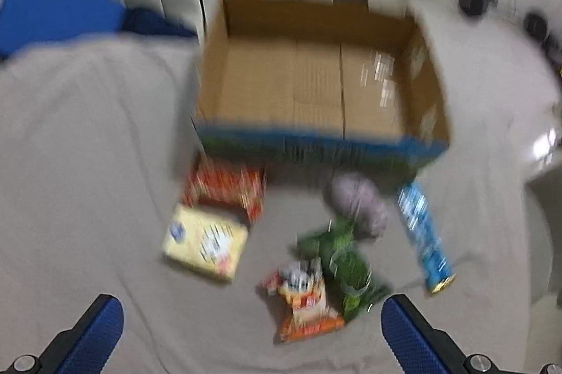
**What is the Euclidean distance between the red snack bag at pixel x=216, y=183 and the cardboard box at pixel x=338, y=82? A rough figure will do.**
252 mm

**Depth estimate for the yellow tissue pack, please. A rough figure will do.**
359 mm

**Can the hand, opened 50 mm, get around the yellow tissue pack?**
No

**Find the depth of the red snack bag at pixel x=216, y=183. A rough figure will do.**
391 mm

